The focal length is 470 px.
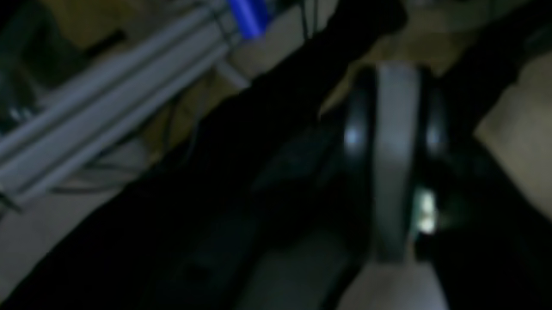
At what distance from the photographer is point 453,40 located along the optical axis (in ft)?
3.133

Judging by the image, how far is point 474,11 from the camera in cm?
88.4

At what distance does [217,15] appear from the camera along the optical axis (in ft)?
1.868

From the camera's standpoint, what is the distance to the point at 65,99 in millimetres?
528

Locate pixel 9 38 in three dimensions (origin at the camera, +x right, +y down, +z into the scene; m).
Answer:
(-0.517, -0.237, 1.059)

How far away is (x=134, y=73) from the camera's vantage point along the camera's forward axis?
1.800 ft

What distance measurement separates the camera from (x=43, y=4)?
1.128m

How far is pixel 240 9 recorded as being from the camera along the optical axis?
0.954 feet

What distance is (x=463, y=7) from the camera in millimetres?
891

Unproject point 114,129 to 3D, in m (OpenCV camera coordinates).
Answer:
(-0.167, -0.029, 0.553)

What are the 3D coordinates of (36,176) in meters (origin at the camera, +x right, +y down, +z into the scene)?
(-0.228, 0.019, 0.527)

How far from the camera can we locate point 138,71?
0.550 m
